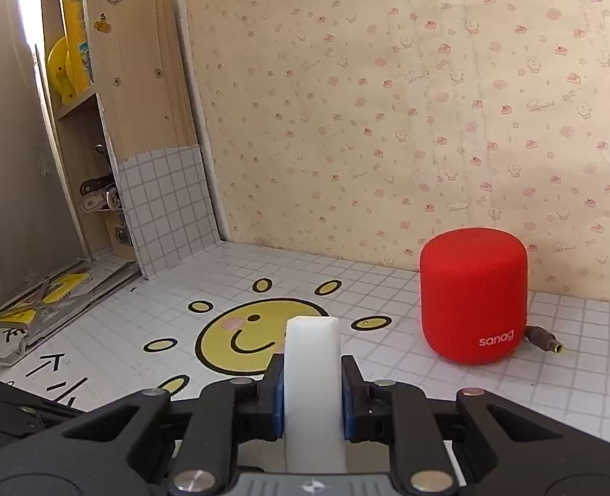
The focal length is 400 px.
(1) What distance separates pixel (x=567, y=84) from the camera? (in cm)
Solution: 24.9
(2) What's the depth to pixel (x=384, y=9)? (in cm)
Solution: 31.5
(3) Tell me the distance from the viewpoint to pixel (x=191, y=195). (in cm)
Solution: 55.8
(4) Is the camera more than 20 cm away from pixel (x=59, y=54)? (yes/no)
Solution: Yes.
